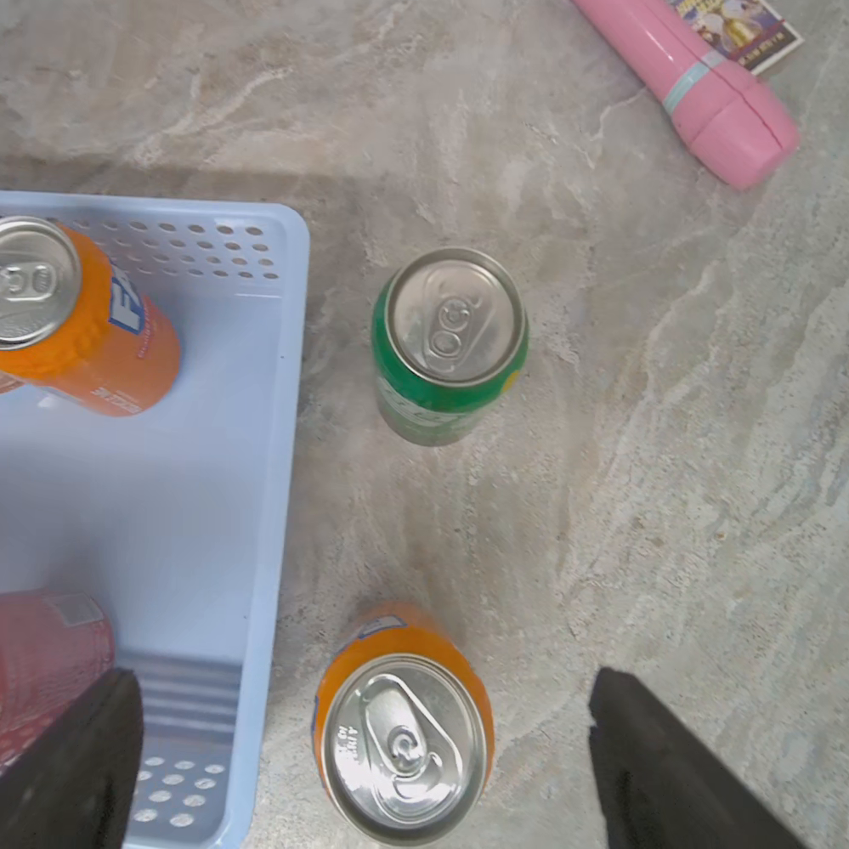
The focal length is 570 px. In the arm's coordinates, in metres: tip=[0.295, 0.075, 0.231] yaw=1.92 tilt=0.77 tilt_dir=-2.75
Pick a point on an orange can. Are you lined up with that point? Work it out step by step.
Orange can: pixel (52, 312)
Where the gripper would land if lowered straight down: (381, 620)
Gap right in the image ~ -0.132 m
Gap up in the image ~ 0.109 m
Image right, in the arm's axes = (cos(yaw), sin(yaw)) = (cos(1.92), sin(1.92)) = (-0.342, 0.940)
Image up, in the arm's axes = (-sin(yaw), cos(yaw)) = (-0.940, -0.342)
Move = gap right * image right + gap up * image up = -0.132 * (-0.342, 0.940) + 0.109 * (-0.940, -0.342) = (-0.057, -0.161) m
New position = tip + move = (0.295, 0.075) + (-0.057, -0.161) = (0.238, -0.086) m
Distance to move = sqrt((-0.057)**2 + (-0.161)**2) = 0.171 m
Lined up (within 0.02 m)? 0.171 >= 0.02, so no
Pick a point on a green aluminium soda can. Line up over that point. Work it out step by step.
Green aluminium soda can: pixel (449, 312)
Where the gripper would land if lowered straight down: (381, 620)
Gap right in the image ~ 0.028 m
Gap up in the image ~ 0.108 m
Image right, in the arm's axes = (cos(yaw), sin(yaw)) = (cos(1.92), sin(1.92)) = (-0.342, 0.940)
Image up, in the arm's axes = (-sin(yaw), cos(yaw)) = (-0.940, -0.342)
Move = gap right * image right + gap up * image up = 0.028 * (-0.342, 0.940) + 0.108 * (-0.940, -0.342) = (-0.111, -0.011) m
New position = tip + move = (0.295, 0.075) + (-0.111, -0.011) = (0.184, 0.064) m
Distance to move = sqrt((-0.111)**2 + (-0.011)**2) = 0.112 m
Lined up already (within 0.02 m)? 0.112 >= 0.02, so no
